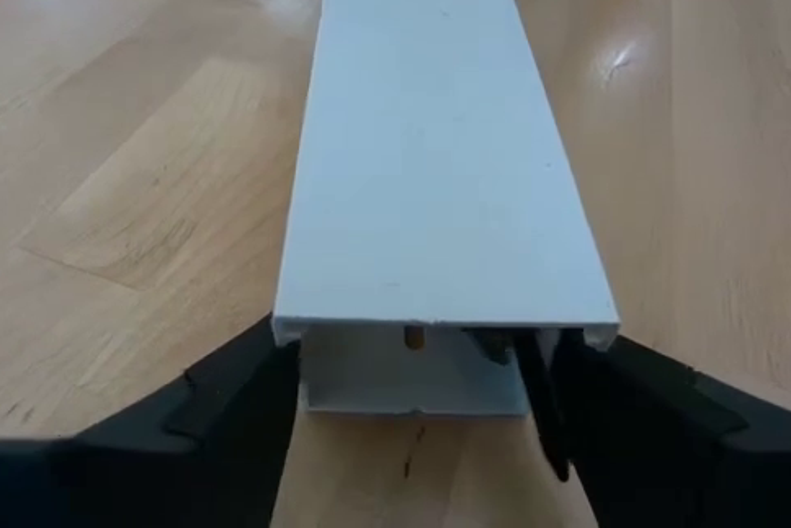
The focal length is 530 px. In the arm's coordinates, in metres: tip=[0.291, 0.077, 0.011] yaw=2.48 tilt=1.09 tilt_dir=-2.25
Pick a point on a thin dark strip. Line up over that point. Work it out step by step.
Thin dark strip: pixel (538, 416)
Spot straight below the gripper: (426, 330)
Gap right in the image ~ 0.020 m
Gap up in the image ~ -0.019 m
Image right, in the arm's axes = (cos(yaw), sin(yaw)) = (cos(2.48), sin(2.48)) = (-0.789, 0.614)
Image up, in the arm's axes = (-sin(yaw), cos(yaw)) = (-0.614, -0.789)
Move = gap right * image right + gap up * image up = 0.020 * (-0.789, 0.614) + (-0.019) * (-0.614, -0.789) = (-0.004, 0.027) m
New position = tip + move = (0.291, 0.077) + (-0.004, 0.027) = (0.287, 0.104) m
Length of the move = sqrt((-0.004)**2 + 0.027**2) = 0.027 m
Lined up before moving (within 0.02 m)? 0.027 >= 0.02, so no
